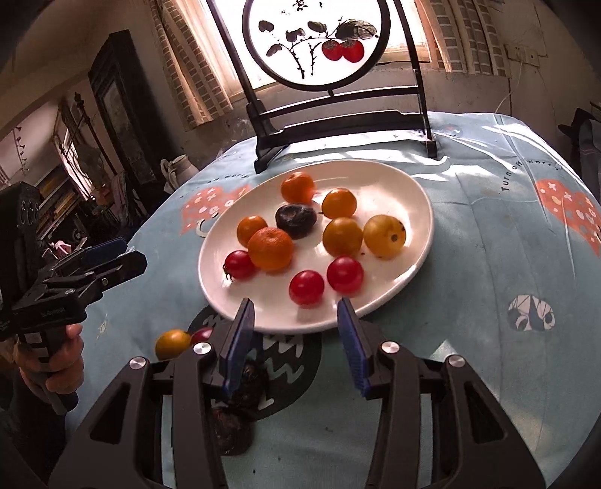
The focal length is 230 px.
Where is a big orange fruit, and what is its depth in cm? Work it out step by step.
Pixel: (270, 245)
Opposite edges: (248, 249), (293, 249)
Size in pixels = 293 − 248 = 45 px
Physical size ≈ 4.4 cm
Distance = focal length × physical size ÷ size in pixels = 230 × 4.4 ÷ 45 = 22.5 cm
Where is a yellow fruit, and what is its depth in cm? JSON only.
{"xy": [385, 235], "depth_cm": 18.1}
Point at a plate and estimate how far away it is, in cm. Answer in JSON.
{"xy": [382, 189], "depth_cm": 26.8}
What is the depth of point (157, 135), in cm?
125.2
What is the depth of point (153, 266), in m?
0.329
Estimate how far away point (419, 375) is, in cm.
6.4
